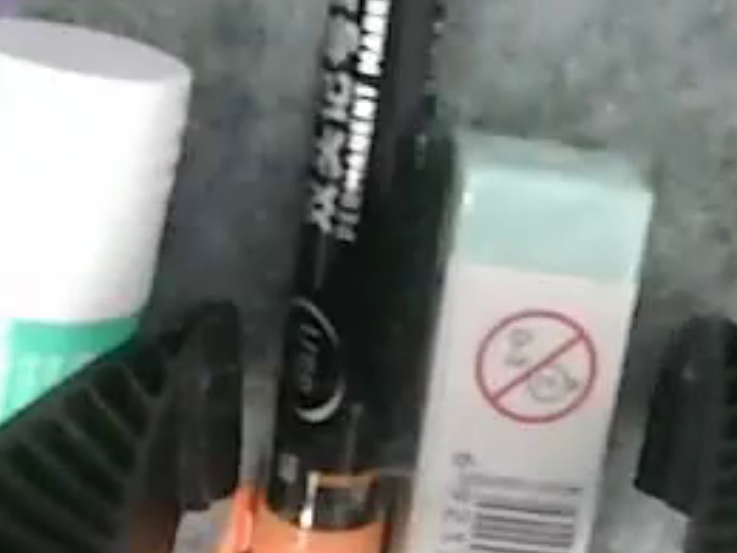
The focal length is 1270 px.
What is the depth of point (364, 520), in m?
0.12
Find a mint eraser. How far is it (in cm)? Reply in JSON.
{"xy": [517, 435], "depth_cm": 11.0}
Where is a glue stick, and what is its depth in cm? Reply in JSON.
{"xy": [43, 225], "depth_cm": 10.7}
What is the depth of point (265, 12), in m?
0.12
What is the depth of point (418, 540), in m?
0.11
